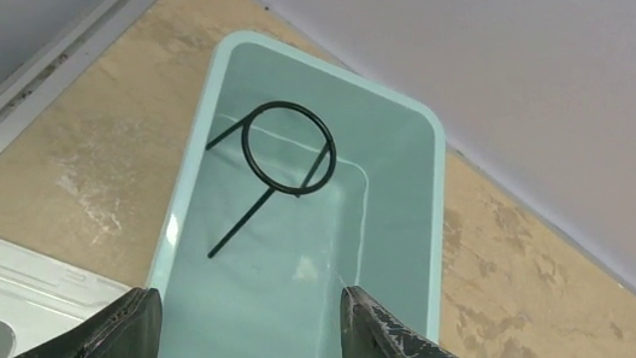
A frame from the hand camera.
* **the teal tub @ (x=427, y=232) forward offset from fingertips along the gripper's pointing direction:** 8 inches.
* **left or right from the jaws to the teal tub @ (x=427, y=232):** Right.
